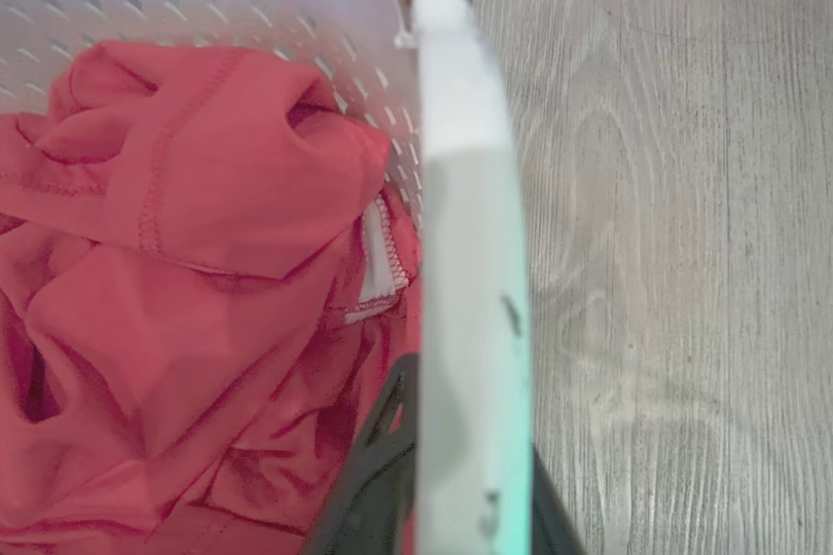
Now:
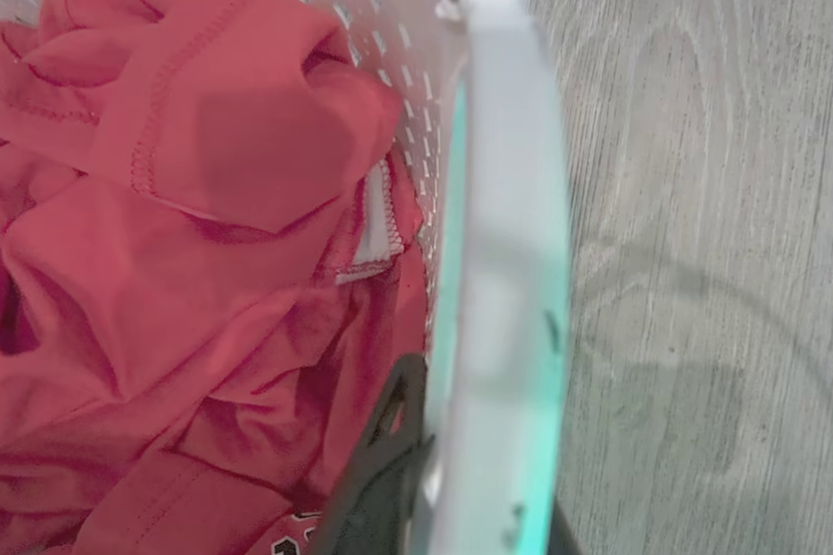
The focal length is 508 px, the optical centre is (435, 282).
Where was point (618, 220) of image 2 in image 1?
[576, 252]
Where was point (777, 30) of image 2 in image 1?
[678, 104]
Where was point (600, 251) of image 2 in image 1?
[564, 275]
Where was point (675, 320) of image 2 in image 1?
[631, 323]
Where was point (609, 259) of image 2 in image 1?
[572, 281]
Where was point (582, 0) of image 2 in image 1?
[531, 99]
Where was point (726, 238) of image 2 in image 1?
[662, 258]
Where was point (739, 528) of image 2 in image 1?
[710, 489]
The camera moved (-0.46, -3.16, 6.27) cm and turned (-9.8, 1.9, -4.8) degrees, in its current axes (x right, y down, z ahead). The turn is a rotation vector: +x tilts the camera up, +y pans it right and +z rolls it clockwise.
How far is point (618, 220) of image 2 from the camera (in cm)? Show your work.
In image 1: (576, 252)
Lens distortion: small
With the camera's turn undone = (576, 252) rotated by (9.8, -1.9, 4.8) degrees = (567, 175)
Disparity in x = 567 − 618 = -51 px
Pixels from centre = 567 − 435 = 132 px
Depth = (focal length × move right − pixels from centre × move ahead) / disparity = (508 × (-0.46) − 132 × 6.27) / (-51) = (-233.68 − 827.64) / (-51) = -1061.32 / (-51) = 20.8 cm
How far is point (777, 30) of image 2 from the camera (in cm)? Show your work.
In image 1: (678, 104)
Lens distortion: too large to triangulate
Depth ≈ 20.5 cm
